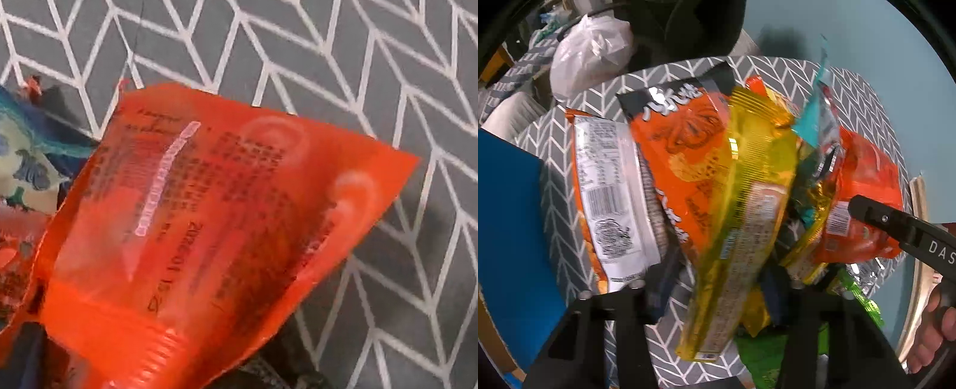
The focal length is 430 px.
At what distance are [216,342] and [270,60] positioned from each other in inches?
4.82

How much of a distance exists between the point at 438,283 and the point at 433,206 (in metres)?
0.030

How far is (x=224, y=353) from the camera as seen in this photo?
8.9 centimetres

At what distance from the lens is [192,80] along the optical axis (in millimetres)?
172

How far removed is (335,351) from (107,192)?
106 mm

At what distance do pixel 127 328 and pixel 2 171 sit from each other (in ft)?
0.189

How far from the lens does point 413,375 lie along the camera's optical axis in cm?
15.4

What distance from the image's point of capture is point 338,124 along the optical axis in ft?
0.564

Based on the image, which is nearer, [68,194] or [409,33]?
[68,194]

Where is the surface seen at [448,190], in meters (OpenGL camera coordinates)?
(0.089, 0.003, -0.166)

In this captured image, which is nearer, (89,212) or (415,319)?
(89,212)

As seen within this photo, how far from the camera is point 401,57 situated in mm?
175

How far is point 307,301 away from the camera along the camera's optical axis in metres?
0.159

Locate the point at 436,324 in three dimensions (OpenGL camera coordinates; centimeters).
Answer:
(8.3, -4.9, -15.7)

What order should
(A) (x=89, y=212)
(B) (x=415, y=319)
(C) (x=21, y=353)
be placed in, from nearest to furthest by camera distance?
(C) (x=21, y=353) → (A) (x=89, y=212) → (B) (x=415, y=319)

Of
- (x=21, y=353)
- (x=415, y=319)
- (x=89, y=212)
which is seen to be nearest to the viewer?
(x=21, y=353)

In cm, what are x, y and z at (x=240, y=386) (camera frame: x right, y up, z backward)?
(0.2, -4.2, -9.0)

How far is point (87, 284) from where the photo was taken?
0.099 meters

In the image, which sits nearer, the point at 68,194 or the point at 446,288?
the point at 68,194

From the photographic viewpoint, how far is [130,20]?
0.579 feet

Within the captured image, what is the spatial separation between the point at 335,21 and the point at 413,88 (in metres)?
0.044

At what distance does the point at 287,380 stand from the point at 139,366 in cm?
6.4

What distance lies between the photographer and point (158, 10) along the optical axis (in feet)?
0.581
